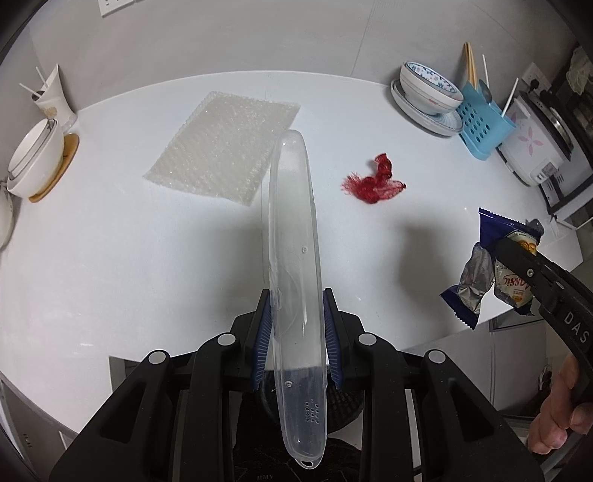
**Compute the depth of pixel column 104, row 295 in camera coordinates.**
8.3 in

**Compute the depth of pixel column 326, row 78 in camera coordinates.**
16.5 in

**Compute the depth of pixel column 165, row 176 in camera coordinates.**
11.0 in

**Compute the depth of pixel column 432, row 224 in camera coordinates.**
11.9 in

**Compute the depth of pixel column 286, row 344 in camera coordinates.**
4.4 in

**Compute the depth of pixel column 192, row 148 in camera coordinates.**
11.9 in

